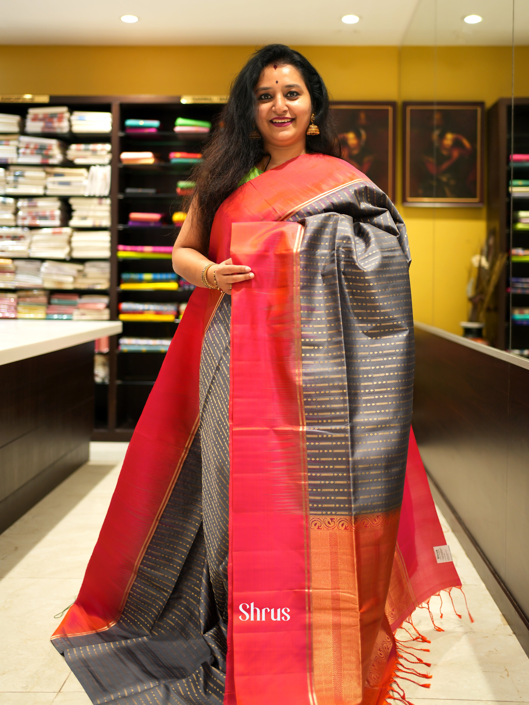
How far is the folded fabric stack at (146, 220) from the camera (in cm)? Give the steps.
Edge pixels: (128, 215), (164, 216)
True size ≈ 26.0 cm
Apparent size = √((164 - 128)² + (216 - 215)²) = 36 px
Focal length ≈ 590 px
Depth = focal length × true size / apparent size = 590 × 26.0 / 36 = 426.1 cm
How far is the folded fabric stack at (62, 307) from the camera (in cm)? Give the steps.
Edge pixels: (47, 306), (76, 306)
True size ≈ 21.6 cm
Apparent size = 76 - 47 = 29 px
Depth = focal length × true size / apparent size = 590 × 21.6 / 29 = 439.4 cm
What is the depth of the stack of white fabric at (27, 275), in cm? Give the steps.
Edge pixels: (27, 259), (27, 288)
True size ≈ 21.0 cm
Apparent size = 288 - 259 = 29 px
Depth = focal length × true size / apparent size = 590 × 21.0 / 29 = 427.2 cm
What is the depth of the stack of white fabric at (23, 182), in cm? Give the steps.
Edge pixels: (5, 180), (46, 180)
True size ≈ 28.9 cm
Apparent size = 46 - 5 = 41 px
Depth = focal length × true size / apparent size = 590 × 28.9 / 41 = 415.9 cm
